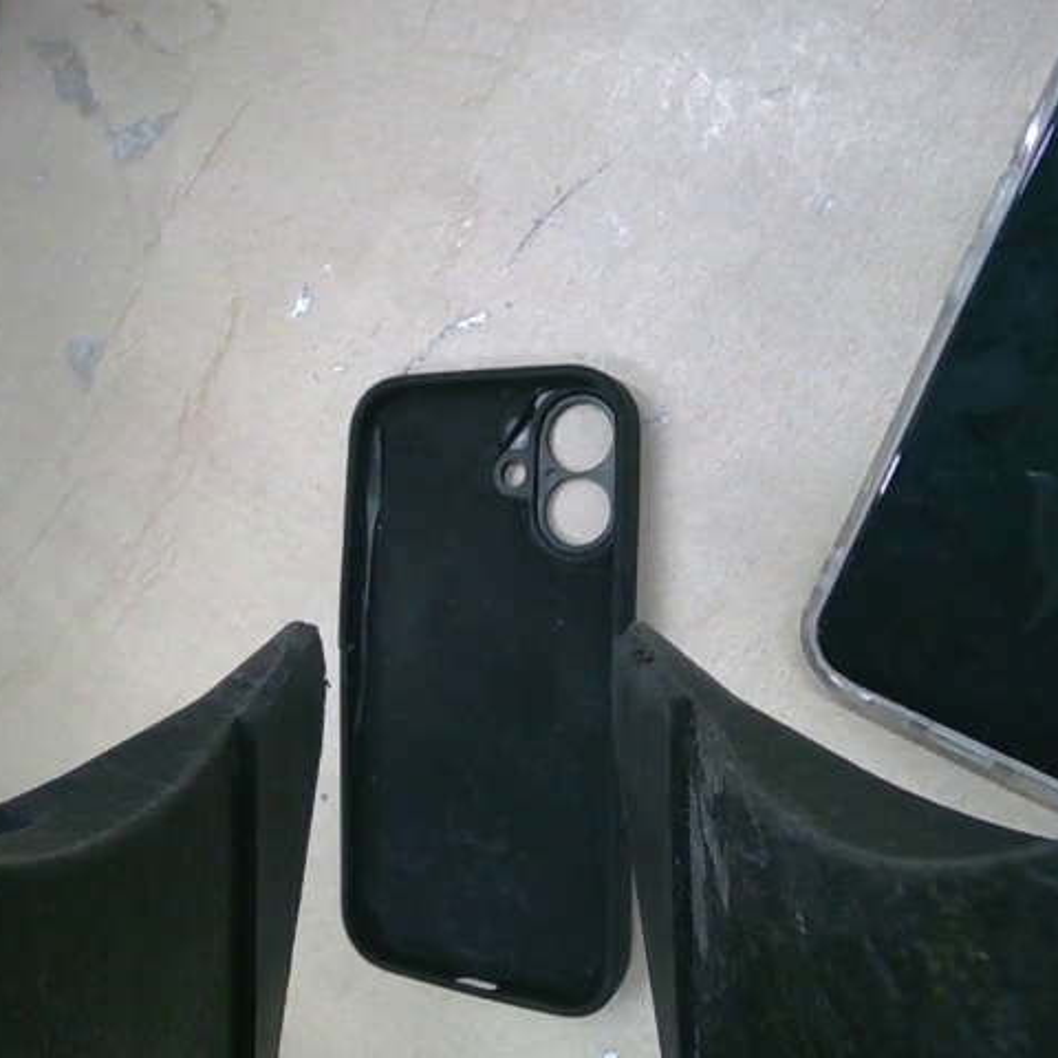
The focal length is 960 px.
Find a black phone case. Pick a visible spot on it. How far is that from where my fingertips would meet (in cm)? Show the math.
Where the fingertips would meet: pixel (468, 642), depth ≈ 15.0 cm
Black phone case: pixel (490, 611), depth ≈ 24.0 cm
Ahead = object depth − fingertip depth = 24.0 − 15.0 = 9.0 cm
Right of the fingertips ≈ 0.5 cm
Down from the fingertips ≈ 0.1 cm
Straight-line distance = √(ahead² + right² + down²) = √(9.0² + 0.5² + 0.1²) = 9.0 cm
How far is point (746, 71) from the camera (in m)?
0.214
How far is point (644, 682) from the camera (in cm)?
11.8
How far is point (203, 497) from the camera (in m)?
0.282
